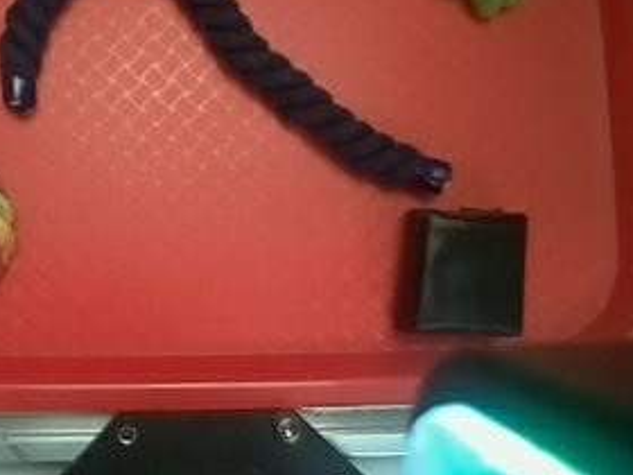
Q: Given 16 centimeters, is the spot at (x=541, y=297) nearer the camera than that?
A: No
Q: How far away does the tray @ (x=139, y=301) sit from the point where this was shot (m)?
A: 0.288 meters
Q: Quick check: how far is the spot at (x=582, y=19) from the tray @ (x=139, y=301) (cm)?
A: 22.0 centimeters
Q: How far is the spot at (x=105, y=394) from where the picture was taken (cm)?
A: 27.4 centimeters
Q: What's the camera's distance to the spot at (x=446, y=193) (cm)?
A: 31.8 centimeters
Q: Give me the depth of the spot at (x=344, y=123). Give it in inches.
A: 11.6 inches
